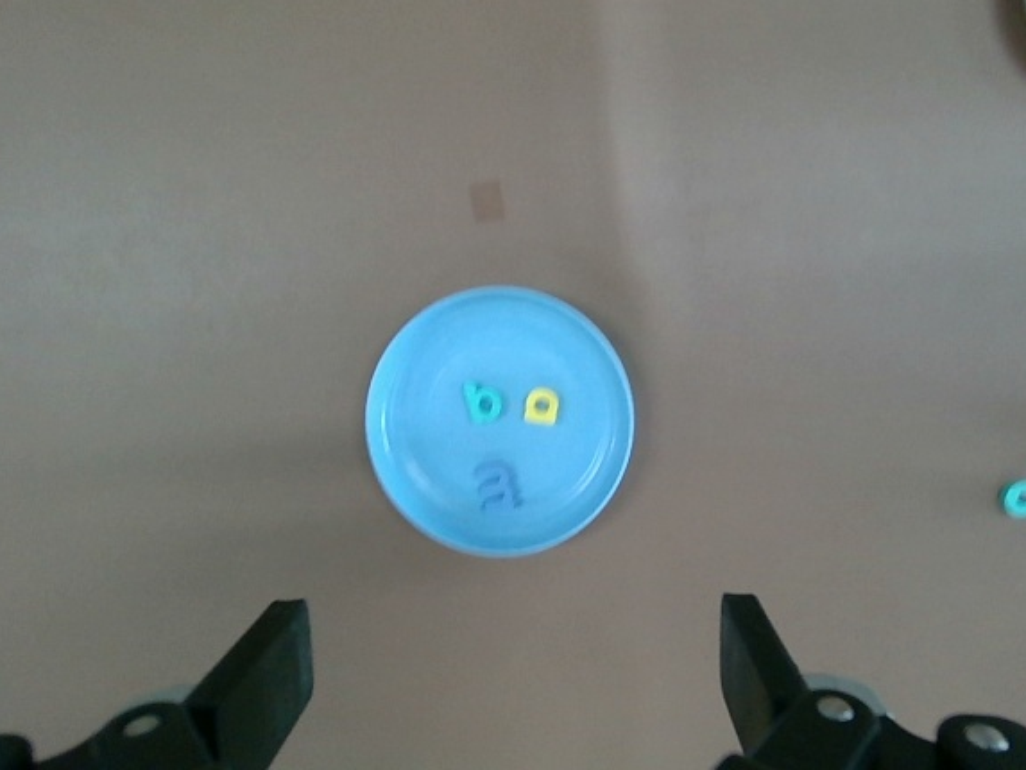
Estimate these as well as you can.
The blue plate less wide than 10 cm?
1. Yes
2. No

2

Tell me the distance from the camera to the blue plate.
1. 52.4 cm
2. 17.3 cm
3. 30.1 cm
4. 9.9 cm

1

